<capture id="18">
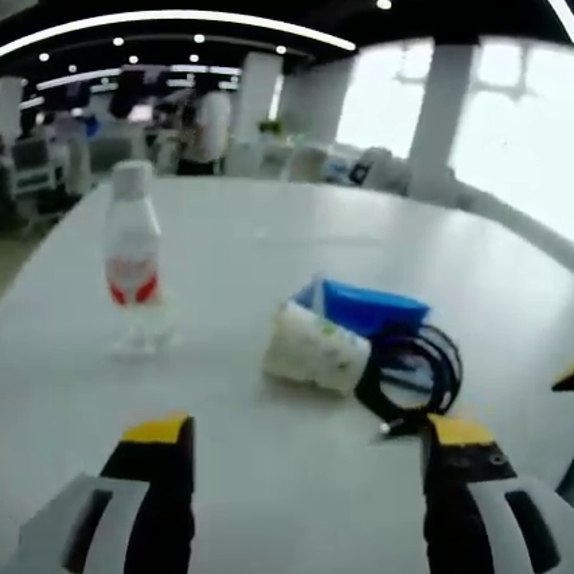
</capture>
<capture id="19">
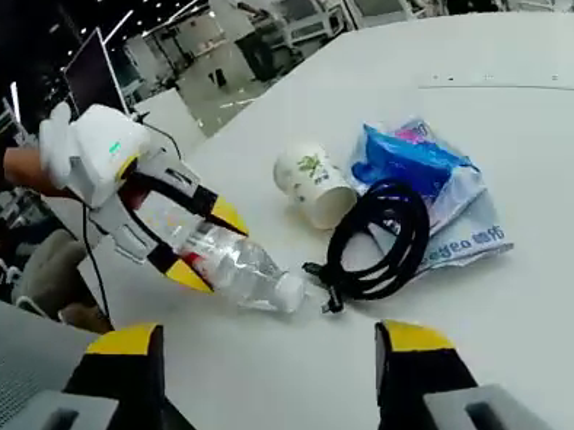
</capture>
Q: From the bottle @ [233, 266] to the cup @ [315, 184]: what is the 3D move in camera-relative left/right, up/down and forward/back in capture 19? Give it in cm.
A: 7.4 to the right; 6.9 up; 4.1 forward
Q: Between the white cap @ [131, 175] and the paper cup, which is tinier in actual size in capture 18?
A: white cap
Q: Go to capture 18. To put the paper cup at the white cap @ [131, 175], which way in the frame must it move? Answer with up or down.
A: up
